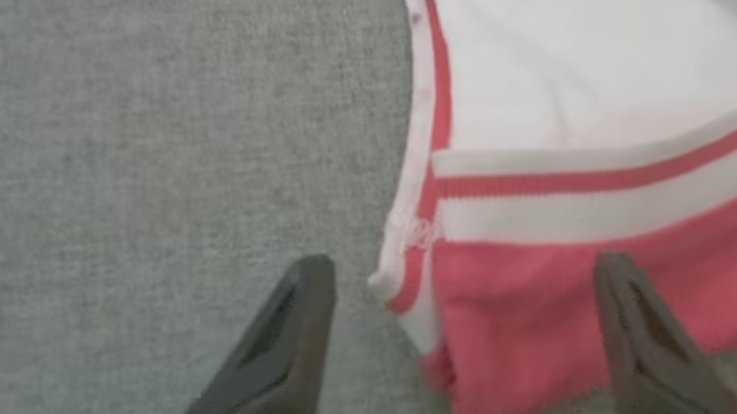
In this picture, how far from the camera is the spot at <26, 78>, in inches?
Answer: 5.7
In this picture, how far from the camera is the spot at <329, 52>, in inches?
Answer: 5.8
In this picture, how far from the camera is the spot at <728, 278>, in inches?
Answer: 4.9
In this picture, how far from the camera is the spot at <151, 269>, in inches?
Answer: 5.1
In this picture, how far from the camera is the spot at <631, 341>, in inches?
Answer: 3.3
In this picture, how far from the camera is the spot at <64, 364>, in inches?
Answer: 4.8
